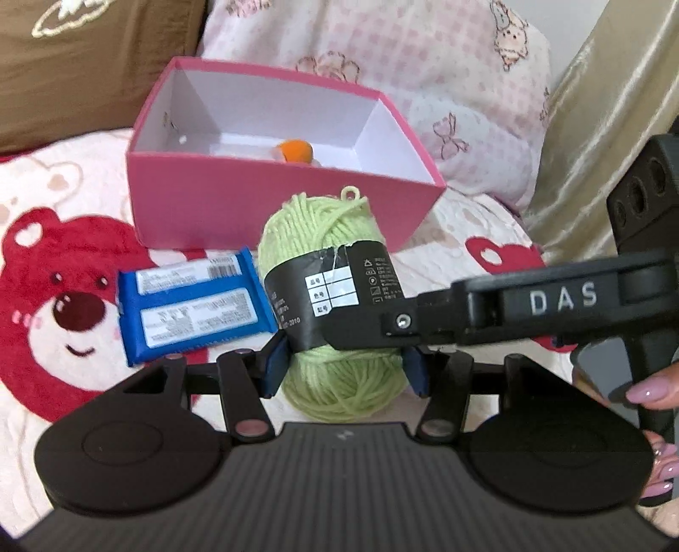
the depth at the spot at pixel 277,413 in centimetres? Answer: 20.9 centimetres
the depth at the spot at pixel 322,112 in centimetres? Answer: 40.5 centimetres
the depth at the spot at pixel 509,146 in centimetres? Answer: 48.1 centimetres
the depth at the spot at pixel 288,76 in centimetres? Answer: 34.5 centimetres
the depth at the spot at pixel 450,150 in centimetres? Answer: 46.5 centimetres
the depth at the spot at pixel 154,155 in centimetres? Answer: 18.2 centimetres
Where along the depth axis is the spot at pixel 505,201, counting from the camera in centimetres? Answer: 52.6 centimetres
Determine the distance from the spot at pixel 505,201 to the spot at pixel 288,76. Report lengths in centimetres. Answer: 42.8 centimetres
